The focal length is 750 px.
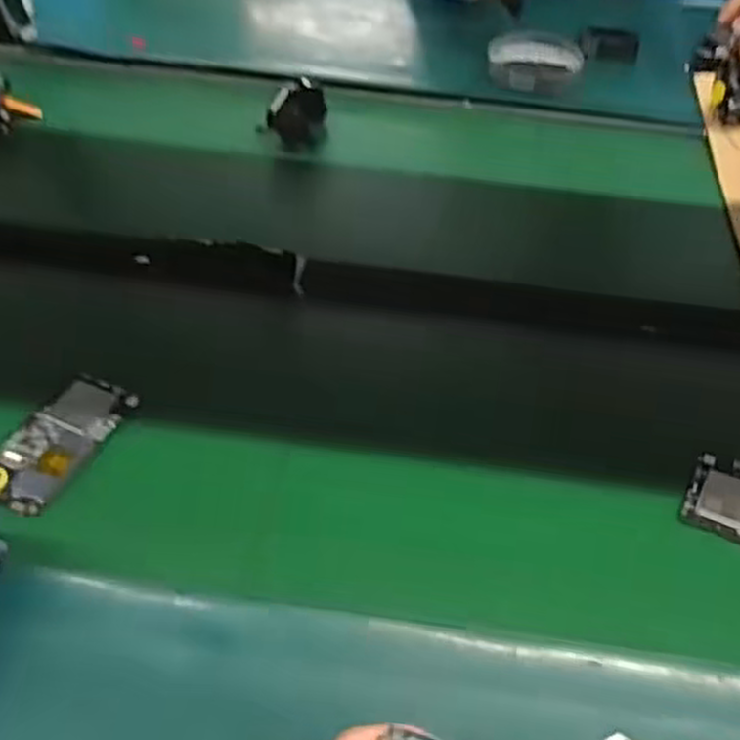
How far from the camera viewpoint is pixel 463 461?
0.682m

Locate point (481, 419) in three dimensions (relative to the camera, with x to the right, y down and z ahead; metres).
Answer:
(0.104, 0.049, 0.684)

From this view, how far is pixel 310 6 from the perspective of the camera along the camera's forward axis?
1129mm

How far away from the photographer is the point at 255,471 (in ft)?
2.084

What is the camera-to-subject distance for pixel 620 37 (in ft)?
3.197

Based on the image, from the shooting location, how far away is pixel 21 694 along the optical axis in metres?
0.501

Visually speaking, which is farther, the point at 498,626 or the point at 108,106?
the point at 108,106

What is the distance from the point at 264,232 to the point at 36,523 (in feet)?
1.544

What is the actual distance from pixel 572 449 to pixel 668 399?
96 mm

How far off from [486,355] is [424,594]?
227 millimetres

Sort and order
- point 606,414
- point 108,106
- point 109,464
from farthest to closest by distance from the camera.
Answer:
1. point 108,106
2. point 606,414
3. point 109,464

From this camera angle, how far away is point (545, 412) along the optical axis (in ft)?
2.217

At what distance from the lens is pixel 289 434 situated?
651 mm

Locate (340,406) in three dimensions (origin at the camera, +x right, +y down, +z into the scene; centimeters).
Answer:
(-2.3, 3.5, 66.6)

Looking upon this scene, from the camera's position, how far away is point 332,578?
0.653m

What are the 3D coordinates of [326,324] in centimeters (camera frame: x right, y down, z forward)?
(-3.4, -3.5, 67.2)

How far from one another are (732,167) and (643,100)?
150 millimetres

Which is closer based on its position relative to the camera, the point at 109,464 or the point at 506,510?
the point at 109,464

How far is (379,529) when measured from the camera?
2.191 feet

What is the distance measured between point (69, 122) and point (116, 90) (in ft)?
0.211

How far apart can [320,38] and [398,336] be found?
0.470m

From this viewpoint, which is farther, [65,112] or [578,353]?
[65,112]

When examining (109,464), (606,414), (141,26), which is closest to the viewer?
(109,464)
